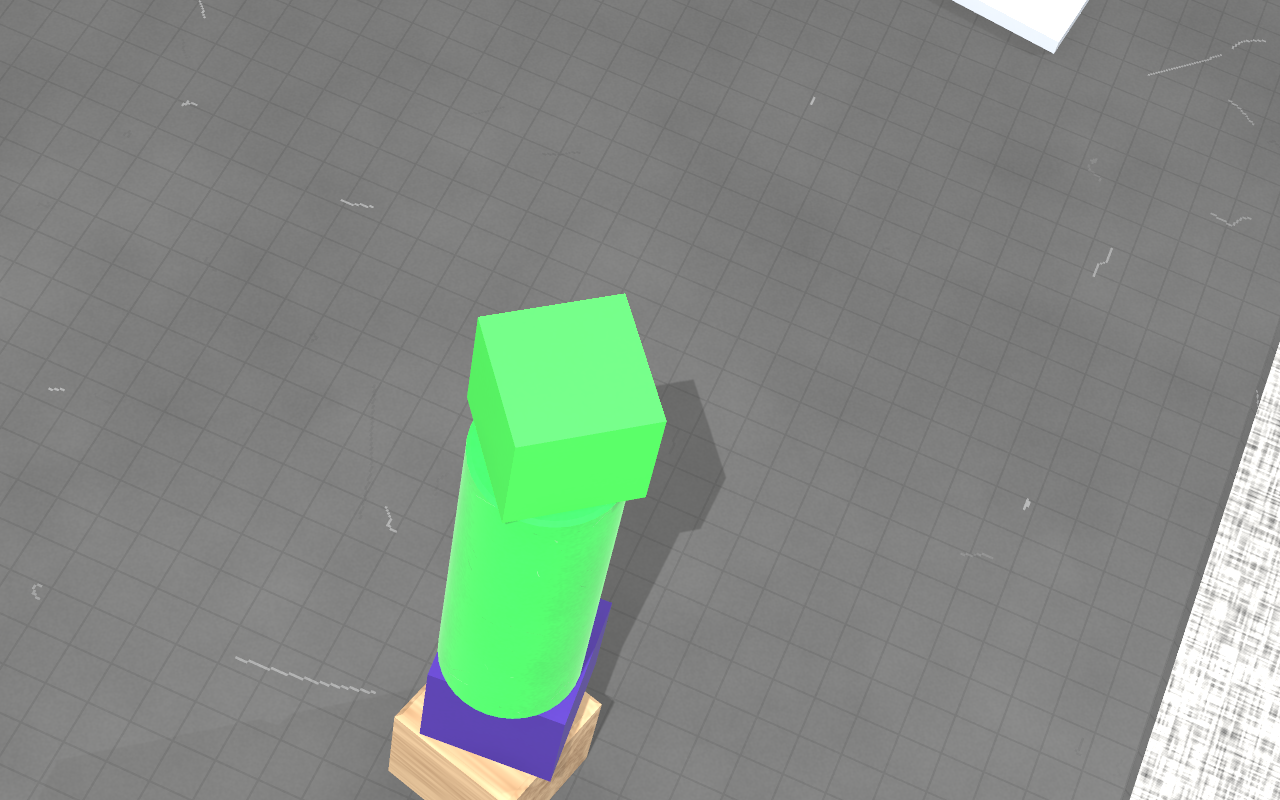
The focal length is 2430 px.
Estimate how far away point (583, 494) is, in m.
0.405
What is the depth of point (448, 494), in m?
0.568
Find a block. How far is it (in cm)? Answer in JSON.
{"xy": [564, 407], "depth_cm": 39.0}
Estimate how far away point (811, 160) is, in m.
0.634
